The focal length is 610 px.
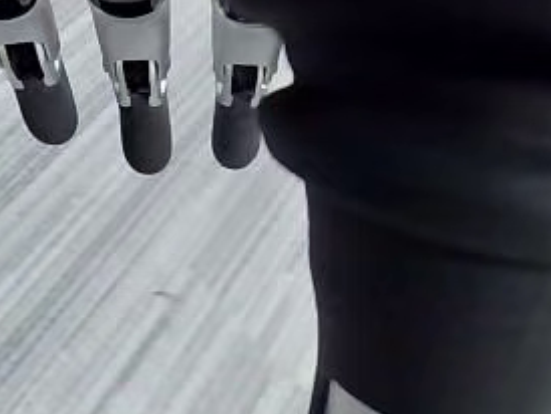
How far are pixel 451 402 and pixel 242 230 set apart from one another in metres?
0.74

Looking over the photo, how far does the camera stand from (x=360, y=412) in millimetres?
69

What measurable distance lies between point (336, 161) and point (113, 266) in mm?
660

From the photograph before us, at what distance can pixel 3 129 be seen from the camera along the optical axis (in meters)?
0.67

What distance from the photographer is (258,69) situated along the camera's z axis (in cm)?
15.6

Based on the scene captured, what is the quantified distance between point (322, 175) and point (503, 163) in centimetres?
1.8

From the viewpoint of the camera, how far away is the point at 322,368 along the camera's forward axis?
76 millimetres

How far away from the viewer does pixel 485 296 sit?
57mm

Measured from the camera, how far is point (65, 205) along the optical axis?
0.68m

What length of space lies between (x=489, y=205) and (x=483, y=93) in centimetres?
1.0

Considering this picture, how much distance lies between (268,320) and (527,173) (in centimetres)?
75.0

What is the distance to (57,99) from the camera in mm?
170

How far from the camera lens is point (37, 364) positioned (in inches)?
23.85

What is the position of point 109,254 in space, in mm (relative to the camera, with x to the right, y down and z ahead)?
(-191, 55, 688)

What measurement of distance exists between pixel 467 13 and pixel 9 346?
0.63 metres

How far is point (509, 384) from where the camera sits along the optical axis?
6.1cm

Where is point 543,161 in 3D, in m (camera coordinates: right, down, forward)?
(0.023, -0.004, 0.054)

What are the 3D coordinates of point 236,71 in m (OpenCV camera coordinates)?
(-0.010, -0.034, 0.157)
